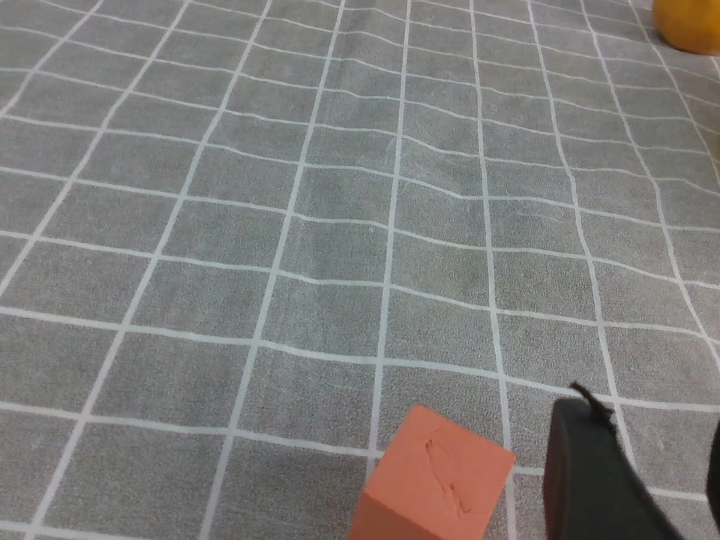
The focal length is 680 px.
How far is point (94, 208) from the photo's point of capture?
11.74 inches

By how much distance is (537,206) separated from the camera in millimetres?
353

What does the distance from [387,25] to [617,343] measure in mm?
297

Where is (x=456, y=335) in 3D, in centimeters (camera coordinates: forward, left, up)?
(27.7, -4.0, -2.7)

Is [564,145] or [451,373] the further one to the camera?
[564,145]

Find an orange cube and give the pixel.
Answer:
(436, 481)

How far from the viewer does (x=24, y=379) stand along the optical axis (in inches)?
9.16

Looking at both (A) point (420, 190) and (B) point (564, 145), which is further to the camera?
(B) point (564, 145)

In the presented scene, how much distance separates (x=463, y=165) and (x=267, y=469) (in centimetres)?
21.1

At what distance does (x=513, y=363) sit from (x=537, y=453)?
1.61 inches

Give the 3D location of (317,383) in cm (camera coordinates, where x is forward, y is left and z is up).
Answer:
(24.9, 1.5, -4.2)

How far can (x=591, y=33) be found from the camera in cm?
53.6

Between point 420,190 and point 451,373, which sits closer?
point 451,373

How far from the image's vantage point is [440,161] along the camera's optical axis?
0.370 m

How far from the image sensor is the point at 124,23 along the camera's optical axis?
42.1cm

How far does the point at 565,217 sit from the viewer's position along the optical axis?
1.149 feet

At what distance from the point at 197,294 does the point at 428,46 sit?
283mm

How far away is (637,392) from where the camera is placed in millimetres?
270
